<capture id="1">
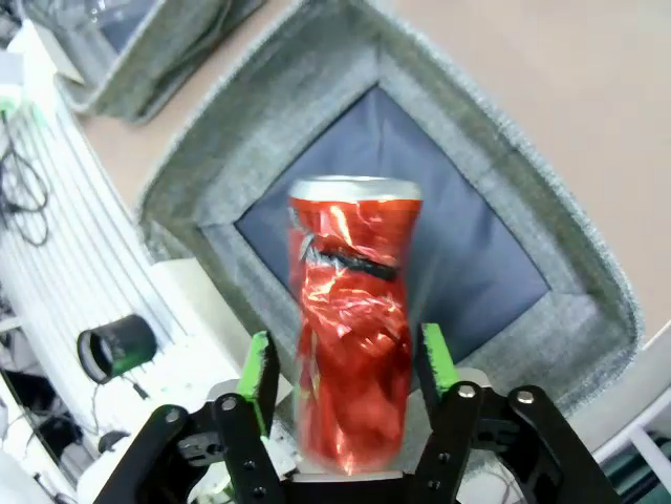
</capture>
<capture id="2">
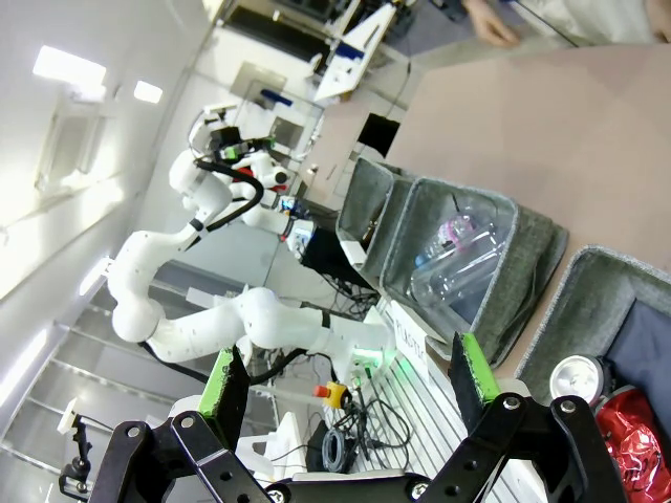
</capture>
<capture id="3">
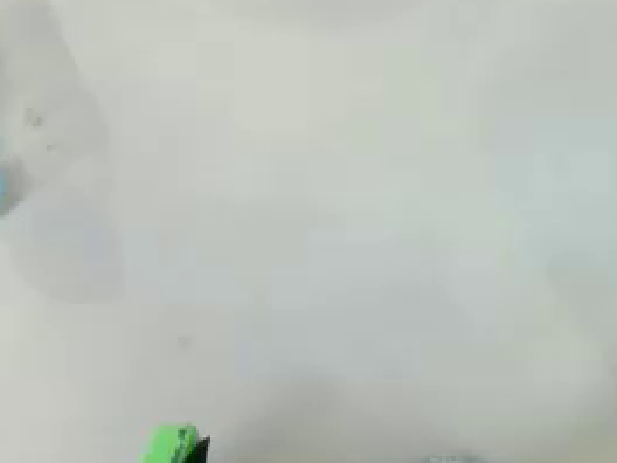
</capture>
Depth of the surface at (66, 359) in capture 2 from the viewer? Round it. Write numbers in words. One hundred twenty-nine inches
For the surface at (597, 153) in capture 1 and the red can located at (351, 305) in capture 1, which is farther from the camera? The surface at (597, 153) in capture 1
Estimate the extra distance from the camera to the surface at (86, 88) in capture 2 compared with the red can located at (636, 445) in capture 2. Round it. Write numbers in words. Ninety-four inches
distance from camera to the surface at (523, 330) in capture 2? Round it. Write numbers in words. Eighteen inches
